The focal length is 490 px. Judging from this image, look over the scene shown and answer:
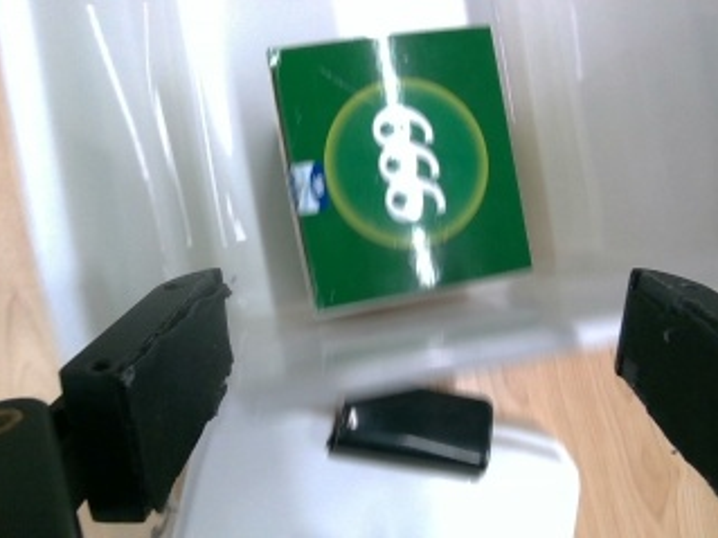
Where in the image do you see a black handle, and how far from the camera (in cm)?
(410, 431), 20.7 cm

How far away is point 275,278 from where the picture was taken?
0.768ft

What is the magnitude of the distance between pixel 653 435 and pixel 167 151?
0.936 feet

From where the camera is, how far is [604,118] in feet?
0.823

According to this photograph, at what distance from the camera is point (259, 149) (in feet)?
0.768

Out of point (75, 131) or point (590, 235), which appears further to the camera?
point (590, 235)

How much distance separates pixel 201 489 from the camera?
23.2cm

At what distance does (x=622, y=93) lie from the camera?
0.252 meters

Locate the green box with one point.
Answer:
[404, 160]

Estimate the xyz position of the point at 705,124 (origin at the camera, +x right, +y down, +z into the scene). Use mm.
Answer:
(189, -79, 255)

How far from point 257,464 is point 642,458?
0.200 m

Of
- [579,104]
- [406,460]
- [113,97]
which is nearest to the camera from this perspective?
[406,460]

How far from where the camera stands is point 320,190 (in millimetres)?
157

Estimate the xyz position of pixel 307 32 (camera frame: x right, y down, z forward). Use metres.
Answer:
(-0.025, -0.113, 0.235)

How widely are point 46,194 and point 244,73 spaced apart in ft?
0.345

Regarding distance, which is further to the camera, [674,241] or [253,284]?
[674,241]

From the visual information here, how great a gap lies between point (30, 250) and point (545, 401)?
256 millimetres

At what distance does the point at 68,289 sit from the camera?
0.227 meters

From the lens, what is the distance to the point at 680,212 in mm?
255
